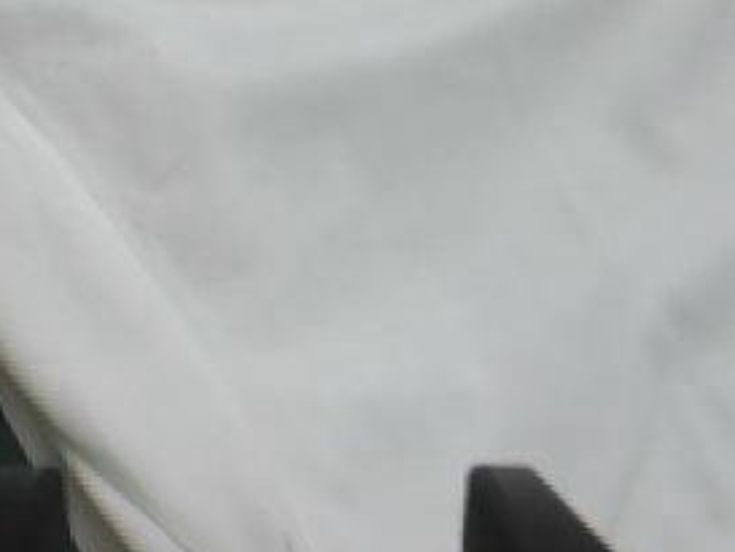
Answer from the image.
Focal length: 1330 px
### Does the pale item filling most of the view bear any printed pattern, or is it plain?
It appears plain, with no visible printed pattern.

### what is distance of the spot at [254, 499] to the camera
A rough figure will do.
0.30 metres

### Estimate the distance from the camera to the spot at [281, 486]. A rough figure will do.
0.31 metres

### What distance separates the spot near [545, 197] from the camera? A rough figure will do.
0.35 metres

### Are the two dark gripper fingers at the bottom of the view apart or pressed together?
Apart

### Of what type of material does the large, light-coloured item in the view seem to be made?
It seems to be made of a soft woven fabric.

